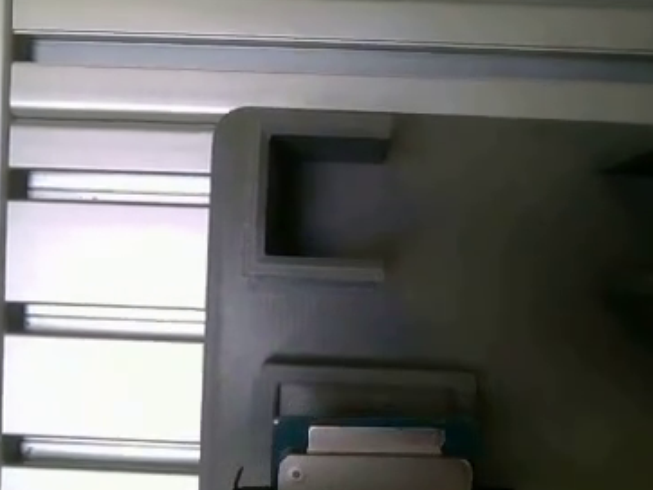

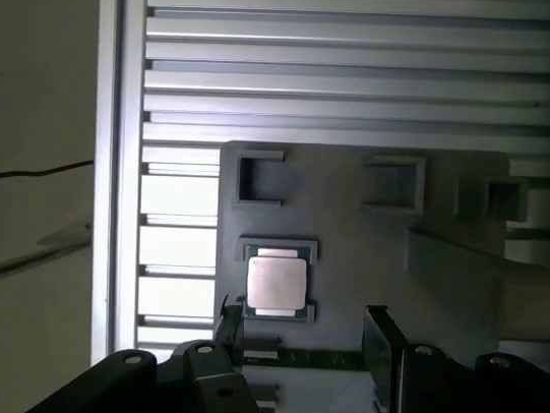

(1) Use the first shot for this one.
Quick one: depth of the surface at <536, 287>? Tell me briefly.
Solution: Measured from the camera, the surface at <536, 287> is 20.1cm away.
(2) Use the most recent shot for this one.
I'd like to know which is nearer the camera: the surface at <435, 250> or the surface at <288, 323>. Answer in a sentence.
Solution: The surface at <435, 250> and the surface at <288, 323> differ in depth, and the closer of them is the surface at <435, 250>.
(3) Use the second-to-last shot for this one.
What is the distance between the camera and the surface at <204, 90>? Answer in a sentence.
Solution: The distance between the camera and the surface at <204, 90> comes out to 21.0cm.
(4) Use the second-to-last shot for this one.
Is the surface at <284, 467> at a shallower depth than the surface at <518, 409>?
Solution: Yes
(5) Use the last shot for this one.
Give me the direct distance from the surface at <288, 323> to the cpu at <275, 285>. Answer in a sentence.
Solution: The segment joining the surface at <288, 323> and the cpu at <275, 285> has a length of 3.8cm.
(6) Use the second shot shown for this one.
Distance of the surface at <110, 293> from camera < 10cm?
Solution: No
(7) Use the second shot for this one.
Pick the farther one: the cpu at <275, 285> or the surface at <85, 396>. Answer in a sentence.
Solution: Depth comparison of the cpu at <275, 285> and the surface at <85, 396>: the farther is the cpu at <275, 285>.
